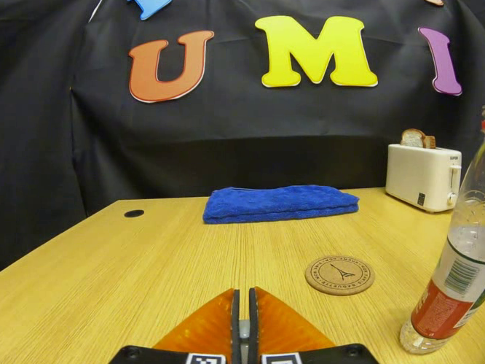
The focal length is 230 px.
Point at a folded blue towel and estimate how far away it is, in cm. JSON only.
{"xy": [280, 203], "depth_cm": 47.7}
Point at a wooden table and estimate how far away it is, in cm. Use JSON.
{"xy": [111, 273], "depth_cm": 27.6}
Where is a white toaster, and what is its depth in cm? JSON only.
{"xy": [424, 177], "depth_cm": 40.5}
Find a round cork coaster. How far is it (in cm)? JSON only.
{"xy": [339, 275], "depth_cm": 25.6}
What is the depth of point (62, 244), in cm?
35.5
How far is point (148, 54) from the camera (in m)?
0.590
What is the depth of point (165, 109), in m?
0.616
